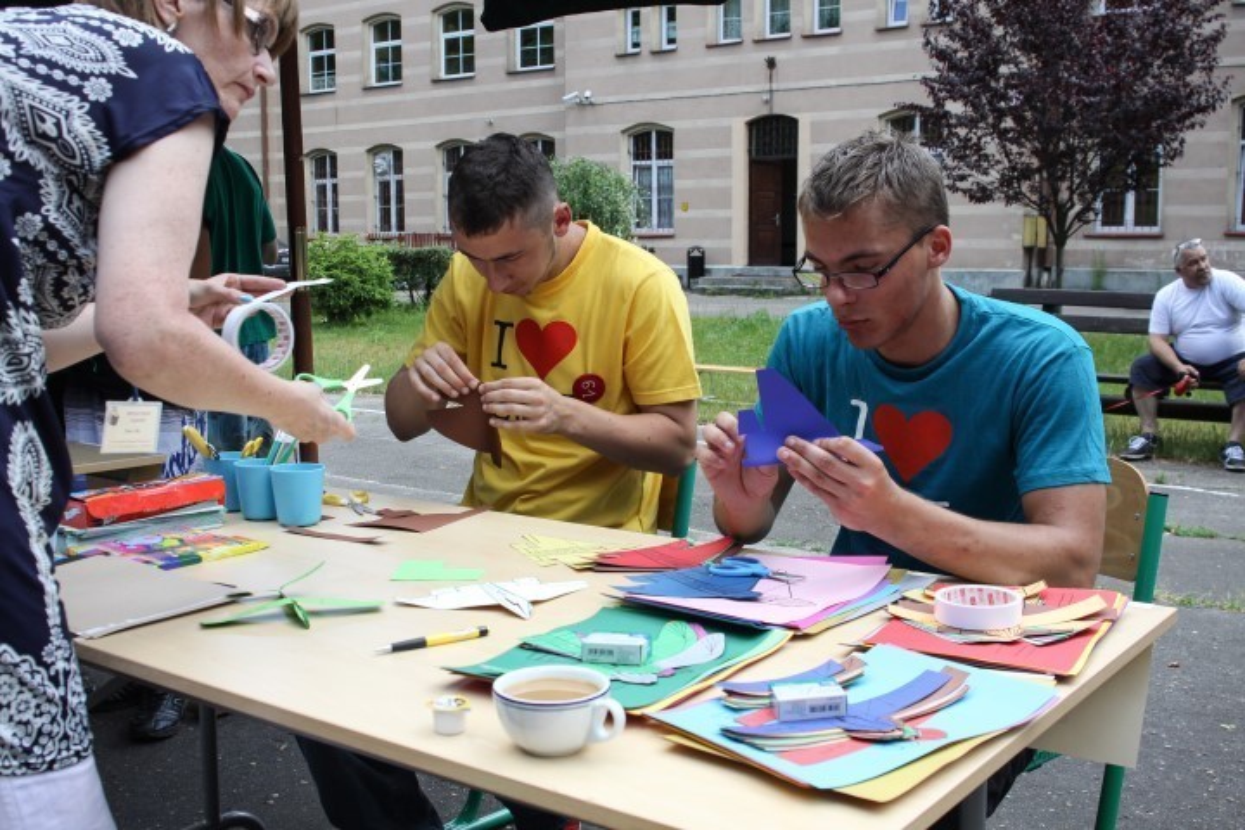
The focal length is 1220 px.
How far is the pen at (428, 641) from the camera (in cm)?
169.5
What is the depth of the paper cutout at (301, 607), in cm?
184.1
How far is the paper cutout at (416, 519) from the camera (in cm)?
249.4
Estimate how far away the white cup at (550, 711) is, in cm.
129.2
